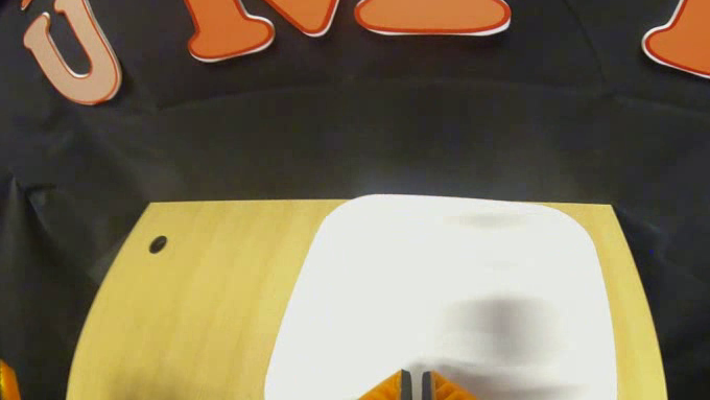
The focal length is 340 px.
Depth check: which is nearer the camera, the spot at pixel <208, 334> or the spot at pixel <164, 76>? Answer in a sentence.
In the depth comparison of the spot at pixel <208, 334> and the spot at pixel <164, 76>, the closer one is the spot at pixel <164, 76>.
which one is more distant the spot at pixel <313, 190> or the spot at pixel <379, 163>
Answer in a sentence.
Checking the spot at pixel <313, 190> against the spot at pixel <379, 163>, the farther from the camera turns out to be the spot at pixel <313, 190>.
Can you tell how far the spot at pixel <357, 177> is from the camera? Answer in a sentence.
In this image, the depth of the spot at pixel <357, 177> is roughly 21.2 in.
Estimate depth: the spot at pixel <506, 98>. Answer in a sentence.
The distance from the camera to the spot at pixel <506, 98> is 13.1 in.
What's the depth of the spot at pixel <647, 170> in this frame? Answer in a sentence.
Along the camera's viewing axis, the spot at pixel <647, 170> is 14.3 in out.
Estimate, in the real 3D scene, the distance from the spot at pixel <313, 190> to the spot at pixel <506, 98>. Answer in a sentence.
The straight-line distance between the spot at pixel <313, 190> and the spot at pixel <506, 98> is 14.8 in.
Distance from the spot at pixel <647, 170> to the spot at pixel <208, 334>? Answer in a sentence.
The distance from the spot at pixel <208, 334> to the spot at pixel <647, 170> is 29.8 in.
